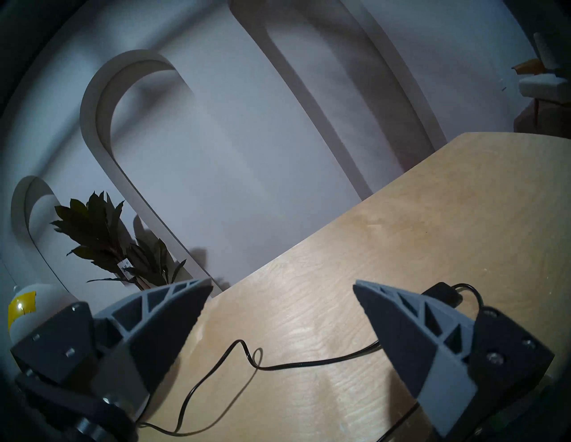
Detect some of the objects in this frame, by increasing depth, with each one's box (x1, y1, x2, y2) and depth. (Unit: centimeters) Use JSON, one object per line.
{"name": "black cable", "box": [451, 283, 484, 309], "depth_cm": 18.8}
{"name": "green leafy plant", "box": [51, 192, 186, 290], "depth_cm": 114.5}

